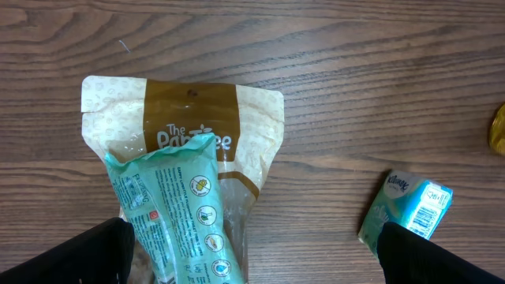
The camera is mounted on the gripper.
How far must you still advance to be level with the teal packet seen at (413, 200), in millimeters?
84 millimeters from the fingertips.

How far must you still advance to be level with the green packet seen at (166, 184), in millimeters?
60 millimeters from the fingertips.

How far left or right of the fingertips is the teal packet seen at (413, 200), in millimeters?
From here, 122 millimeters to the right.

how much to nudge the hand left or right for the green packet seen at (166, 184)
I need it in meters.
Estimate: 0.053 meters to the left.

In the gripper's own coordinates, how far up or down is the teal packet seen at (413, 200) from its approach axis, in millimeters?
It's 53 millimeters down.

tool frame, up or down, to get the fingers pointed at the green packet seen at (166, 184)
It's down in the gripper's frame.

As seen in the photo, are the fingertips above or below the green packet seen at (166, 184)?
In the photo, the fingertips are below the green packet seen at (166, 184).

